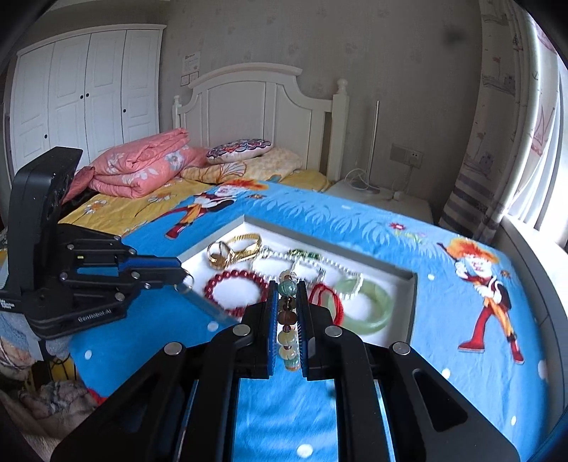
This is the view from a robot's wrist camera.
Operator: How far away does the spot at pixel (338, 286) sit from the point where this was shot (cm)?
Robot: Roughly 24.9 centimeters.
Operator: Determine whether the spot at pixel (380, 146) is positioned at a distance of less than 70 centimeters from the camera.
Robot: no
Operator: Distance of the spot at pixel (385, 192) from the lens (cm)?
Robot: Approximately 101.1 centimeters.
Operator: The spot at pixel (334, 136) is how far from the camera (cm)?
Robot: 106.6 centimeters or so.
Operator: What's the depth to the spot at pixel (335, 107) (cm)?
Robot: About 97.9 centimeters.
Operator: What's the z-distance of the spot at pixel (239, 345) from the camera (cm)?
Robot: That's 6.9 centimeters.
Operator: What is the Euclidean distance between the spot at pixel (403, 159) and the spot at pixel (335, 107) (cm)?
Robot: They're about 44.4 centimeters apart.
